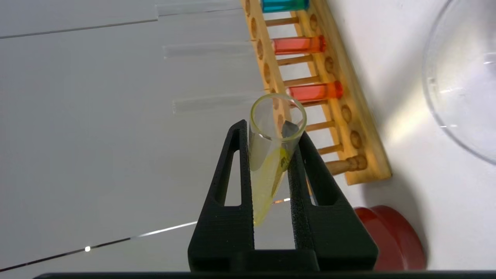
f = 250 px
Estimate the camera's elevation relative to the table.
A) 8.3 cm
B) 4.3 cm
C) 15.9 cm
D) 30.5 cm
C)

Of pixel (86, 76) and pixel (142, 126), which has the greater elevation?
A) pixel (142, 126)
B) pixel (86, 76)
B)

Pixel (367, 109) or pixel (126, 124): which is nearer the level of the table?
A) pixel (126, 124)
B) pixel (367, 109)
B)

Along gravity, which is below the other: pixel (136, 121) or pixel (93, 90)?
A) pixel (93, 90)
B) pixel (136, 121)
B)

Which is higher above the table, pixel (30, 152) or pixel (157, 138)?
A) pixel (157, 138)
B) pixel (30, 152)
B)

